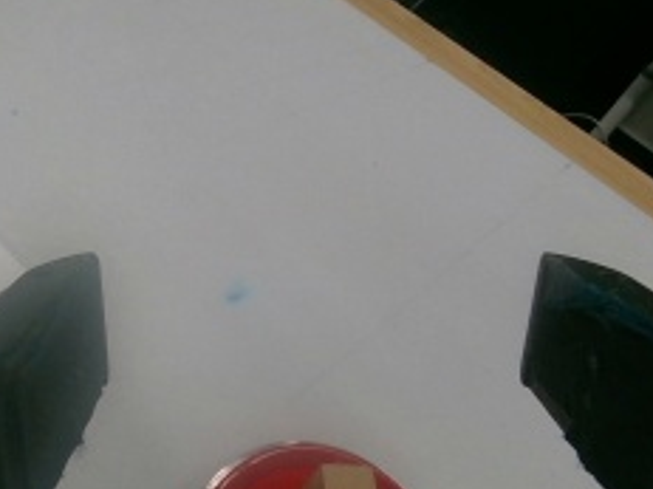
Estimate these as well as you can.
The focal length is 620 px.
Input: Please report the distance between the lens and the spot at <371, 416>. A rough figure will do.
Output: About 0.22 metres.
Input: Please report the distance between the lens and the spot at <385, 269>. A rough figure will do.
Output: About 0.28 metres.
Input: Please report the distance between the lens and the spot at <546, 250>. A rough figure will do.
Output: About 0.33 metres.
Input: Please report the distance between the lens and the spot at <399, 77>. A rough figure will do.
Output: About 0.41 metres.
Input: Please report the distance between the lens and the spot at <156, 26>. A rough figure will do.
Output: About 0.35 metres.
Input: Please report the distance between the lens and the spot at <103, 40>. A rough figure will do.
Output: About 0.32 metres.
